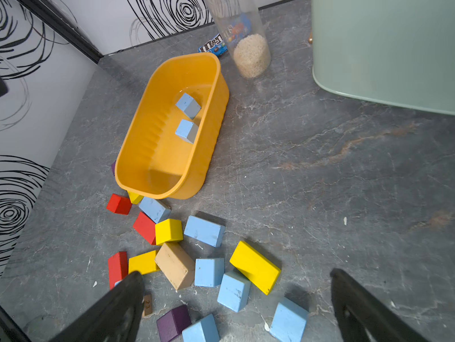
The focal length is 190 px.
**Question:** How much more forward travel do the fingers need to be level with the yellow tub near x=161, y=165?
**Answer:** Around 27.7 centimeters.

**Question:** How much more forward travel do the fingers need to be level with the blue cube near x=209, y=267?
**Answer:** Around 10.6 centimeters.

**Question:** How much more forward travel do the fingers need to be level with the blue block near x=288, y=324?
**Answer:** Around 4.8 centimeters.

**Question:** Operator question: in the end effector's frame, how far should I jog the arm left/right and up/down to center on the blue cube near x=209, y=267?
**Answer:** 3.7 centimeters left, 12.8 centimeters down.

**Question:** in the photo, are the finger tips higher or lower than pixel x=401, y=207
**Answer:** Lower.

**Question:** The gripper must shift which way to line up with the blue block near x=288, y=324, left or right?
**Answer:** Right.

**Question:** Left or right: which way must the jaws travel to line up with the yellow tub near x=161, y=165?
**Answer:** Left.

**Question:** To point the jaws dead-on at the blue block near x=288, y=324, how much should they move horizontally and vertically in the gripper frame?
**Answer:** 5.3 centimeters right, 13.3 centimeters down.

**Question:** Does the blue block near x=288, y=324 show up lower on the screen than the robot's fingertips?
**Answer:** Yes.

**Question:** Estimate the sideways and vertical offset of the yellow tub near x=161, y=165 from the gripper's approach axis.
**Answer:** 15.1 centimeters left, 7.4 centimeters down.

